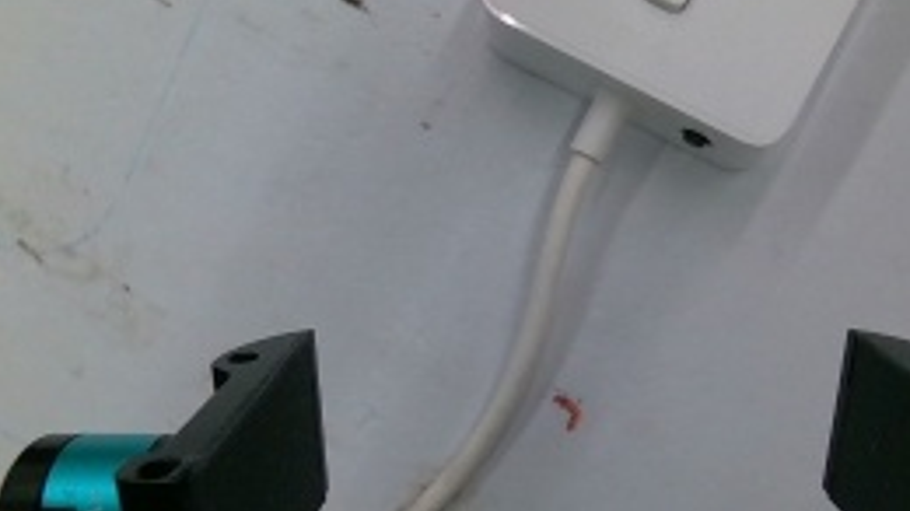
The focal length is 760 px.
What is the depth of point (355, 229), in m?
0.227
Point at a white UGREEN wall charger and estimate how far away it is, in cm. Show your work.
Location: (698, 29)
Endpoints: (509, 59), (827, 59)
Size in the image = 827 − 509 = 318 px
Actual size ≈ 8.3 cm
Depth = focal length × actual size / size in the image = 760 × 8.3 / 318 = 19.8 cm
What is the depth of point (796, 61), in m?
0.187
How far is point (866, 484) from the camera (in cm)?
10.6
